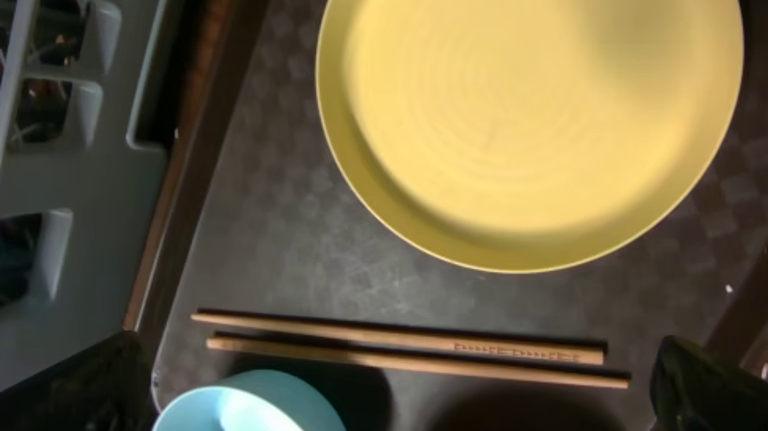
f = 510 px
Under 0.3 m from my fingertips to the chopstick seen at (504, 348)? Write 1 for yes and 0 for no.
1

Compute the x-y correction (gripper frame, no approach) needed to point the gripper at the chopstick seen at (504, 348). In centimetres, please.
To line the gripper up with the chopstick seen at (504, 348) in its own frame, it should move 5.6 cm to the right and 11.2 cm down.

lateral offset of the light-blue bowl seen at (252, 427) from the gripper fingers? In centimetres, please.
The sideways correction needed to align the end effector with the light-blue bowl seen at (252, 427) is 8.9 cm to the left.

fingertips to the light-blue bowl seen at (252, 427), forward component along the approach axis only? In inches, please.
The along-axis distance from the fingertips to the light-blue bowl seen at (252, 427) works out to 6.1 in.

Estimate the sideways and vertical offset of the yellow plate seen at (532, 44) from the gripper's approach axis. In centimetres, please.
In the gripper's frame, pointing the fingers straight at the yellow plate seen at (532, 44) calls for a shift of 6.4 cm to the right and 3.4 cm up.

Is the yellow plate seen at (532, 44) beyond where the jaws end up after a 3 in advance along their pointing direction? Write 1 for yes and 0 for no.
1

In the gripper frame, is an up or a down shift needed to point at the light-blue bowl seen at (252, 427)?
In the end effector's frame, the vertical direction toward the light-blue bowl seen at (252, 427) is down.

